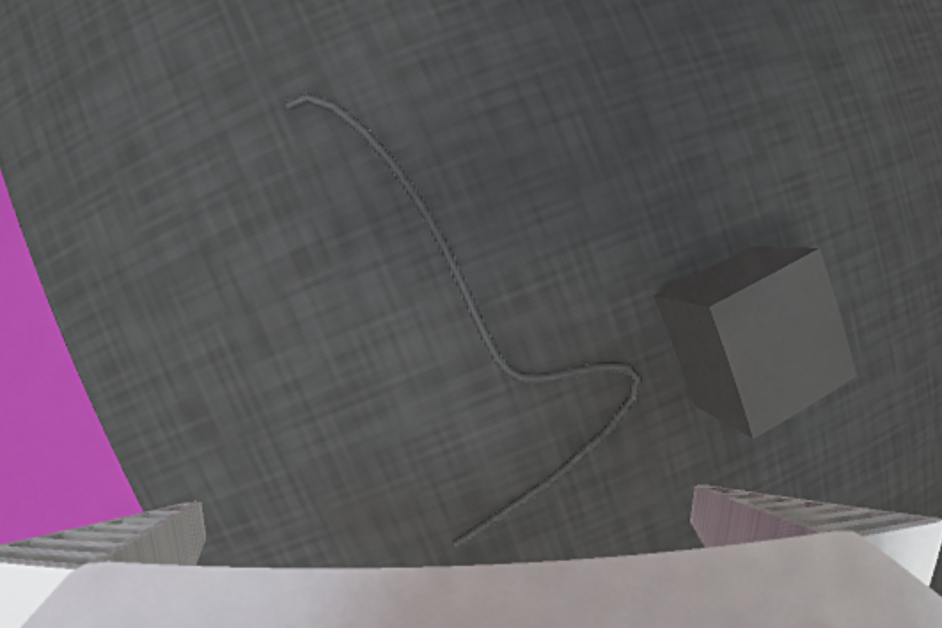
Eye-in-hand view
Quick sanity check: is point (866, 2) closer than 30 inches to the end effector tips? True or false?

true

